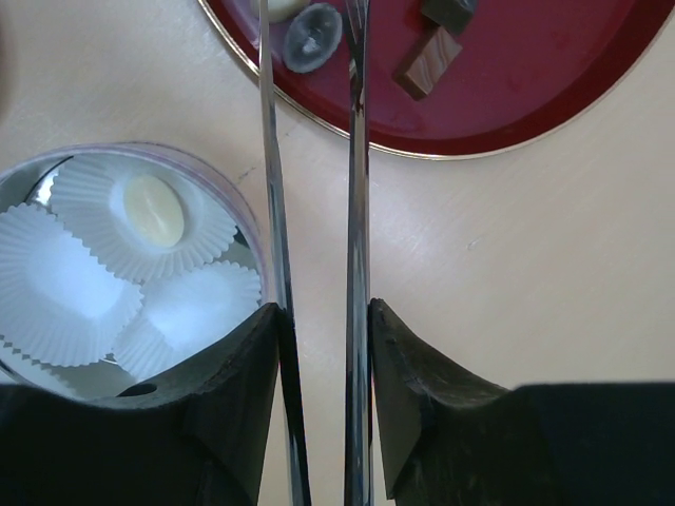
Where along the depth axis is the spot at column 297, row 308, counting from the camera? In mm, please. Its depth is about 276 millimetres.
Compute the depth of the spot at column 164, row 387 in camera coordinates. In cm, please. Roughly 7.5 centimetres from the viewpoint.
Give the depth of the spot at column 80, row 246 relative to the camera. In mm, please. Somewhere near 220 millimetres.
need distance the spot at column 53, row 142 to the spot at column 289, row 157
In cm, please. Looks like 12.5 centimetres.
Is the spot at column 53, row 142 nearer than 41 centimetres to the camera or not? Yes
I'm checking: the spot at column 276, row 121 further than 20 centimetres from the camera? Yes
